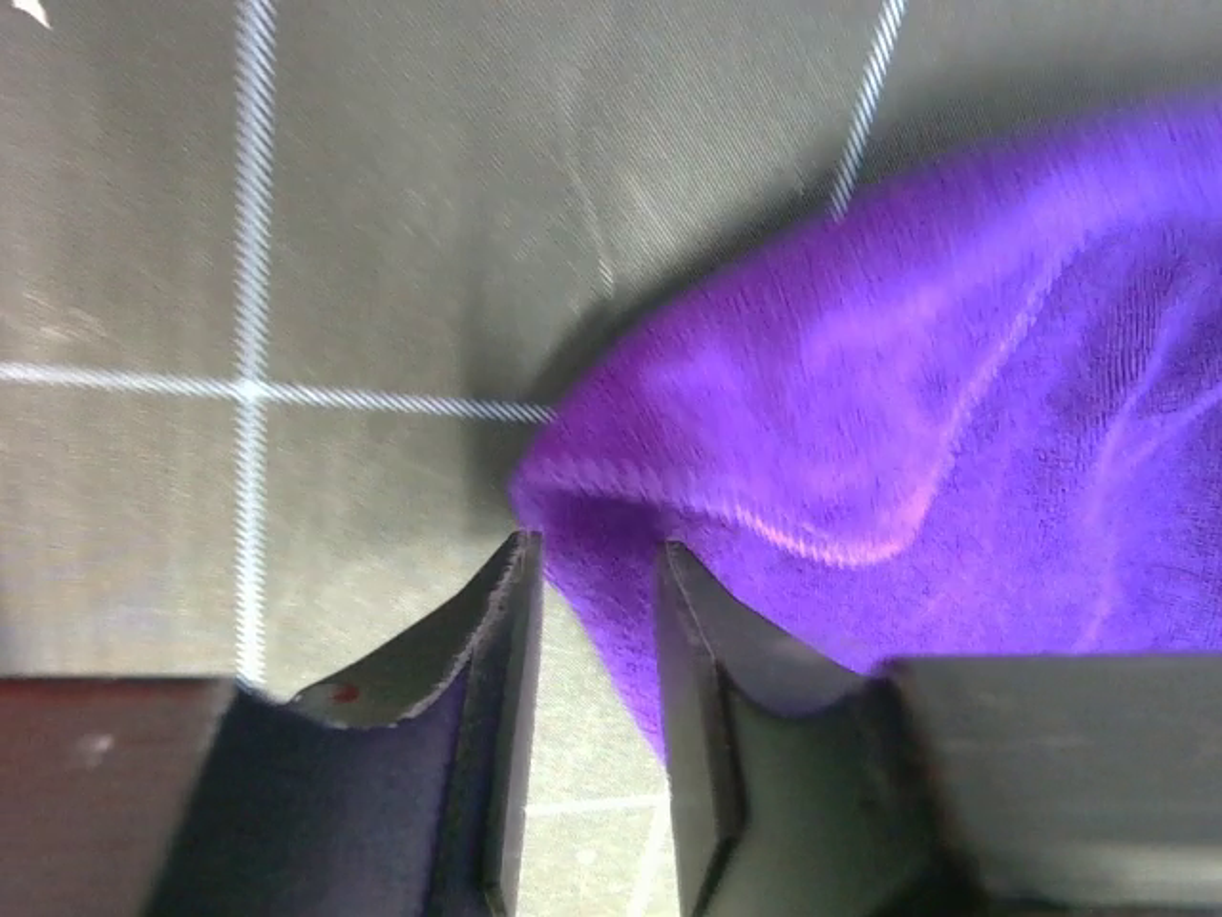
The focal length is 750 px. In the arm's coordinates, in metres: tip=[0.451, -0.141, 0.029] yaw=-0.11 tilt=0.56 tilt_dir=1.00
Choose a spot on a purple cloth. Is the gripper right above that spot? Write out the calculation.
Purple cloth: at (927, 425)
Going straight down, the gripper lands at: (593, 549)
Offset right in the image ≈ 0.071 m
Offset up in the image ≈ 0.021 m
Image right, in the arm's axes = (cos(yaw), sin(yaw)) = (cos(-0.11), sin(-0.11)) = (0.994, -0.110)
Image up, in the arm's axes = (-sin(yaw), cos(yaw)) = (0.110, 0.994)
Move = offset right · image right + offset up · image up = 0.071 · (0.994, -0.110) + 0.021 · (0.110, 0.994) = (0.073, 0.013) m
New position = tip + move = (0.451, -0.141) + (0.073, 0.013) = (0.524, -0.128) m
Length of the move = √(0.073² + 0.013²) = 0.074 m
Lined up (within 0.02 m)? 0.074 ≥ 0.02, so no
